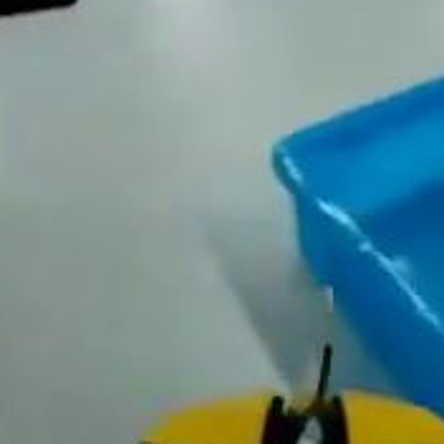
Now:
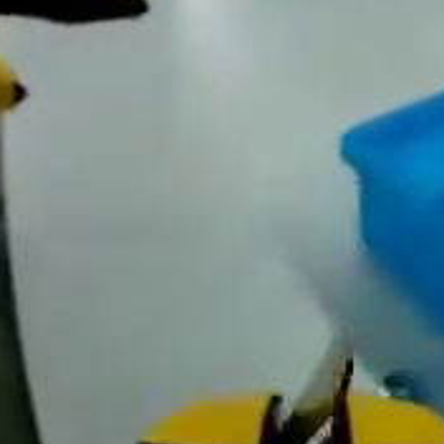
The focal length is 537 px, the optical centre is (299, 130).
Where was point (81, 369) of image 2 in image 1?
[18, 377]
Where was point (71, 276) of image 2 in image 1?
[13, 278]
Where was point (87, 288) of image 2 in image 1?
[27, 292]
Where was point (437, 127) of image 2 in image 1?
[385, 134]
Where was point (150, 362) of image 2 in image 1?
[83, 372]
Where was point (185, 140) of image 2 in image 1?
[134, 133]
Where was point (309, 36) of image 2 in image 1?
[271, 21]
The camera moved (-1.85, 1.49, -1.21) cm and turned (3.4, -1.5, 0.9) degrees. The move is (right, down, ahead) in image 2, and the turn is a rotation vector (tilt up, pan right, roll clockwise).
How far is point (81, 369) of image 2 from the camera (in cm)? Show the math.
Same point in image 1: (18, 377)
Lens distortion: too large to triangulate
Depth ≈ 18.0 cm
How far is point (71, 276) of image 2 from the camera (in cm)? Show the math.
Same point in image 1: (13, 278)
Lens distortion: too large to triangulate
Depth ≈ 22.1 cm
